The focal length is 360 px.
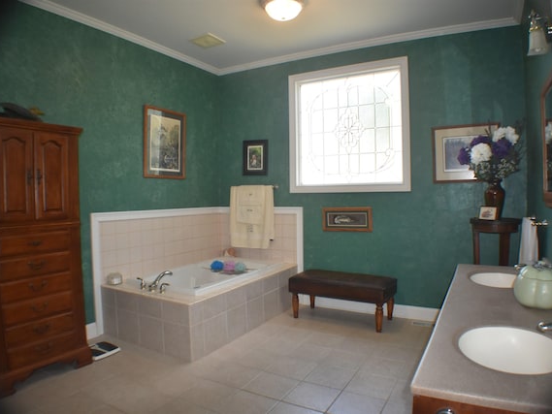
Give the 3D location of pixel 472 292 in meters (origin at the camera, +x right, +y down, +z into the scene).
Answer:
(0.89, 0.39, 1.63)

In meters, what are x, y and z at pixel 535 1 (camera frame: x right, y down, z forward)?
(1.52, -1.21, 2.11)

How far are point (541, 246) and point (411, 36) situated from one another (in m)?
2.09

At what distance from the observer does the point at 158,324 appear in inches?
106

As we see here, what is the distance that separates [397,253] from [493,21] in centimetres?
208

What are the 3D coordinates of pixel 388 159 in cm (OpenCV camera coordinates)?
(107, -45, 344)

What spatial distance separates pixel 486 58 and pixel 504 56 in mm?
131

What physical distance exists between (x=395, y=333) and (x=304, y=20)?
2.70 metres

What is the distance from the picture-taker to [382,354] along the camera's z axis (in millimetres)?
2604

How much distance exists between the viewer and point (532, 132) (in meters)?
2.59

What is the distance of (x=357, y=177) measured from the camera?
11.8 feet

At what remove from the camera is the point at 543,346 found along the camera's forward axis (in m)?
1.08

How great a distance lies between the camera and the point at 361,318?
3365 mm

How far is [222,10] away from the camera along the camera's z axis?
2.82m

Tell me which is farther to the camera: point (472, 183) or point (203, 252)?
point (203, 252)

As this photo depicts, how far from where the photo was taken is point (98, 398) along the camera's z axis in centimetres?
210

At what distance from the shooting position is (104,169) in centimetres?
306

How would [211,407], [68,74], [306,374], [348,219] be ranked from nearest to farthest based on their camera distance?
[211,407] → [306,374] → [68,74] → [348,219]

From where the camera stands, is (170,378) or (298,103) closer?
(170,378)

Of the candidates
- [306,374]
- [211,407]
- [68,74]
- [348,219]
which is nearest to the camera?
[211,407]

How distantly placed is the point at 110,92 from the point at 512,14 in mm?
3304

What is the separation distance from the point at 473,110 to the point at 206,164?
2.69 metres

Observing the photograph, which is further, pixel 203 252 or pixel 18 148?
pixel 203 252
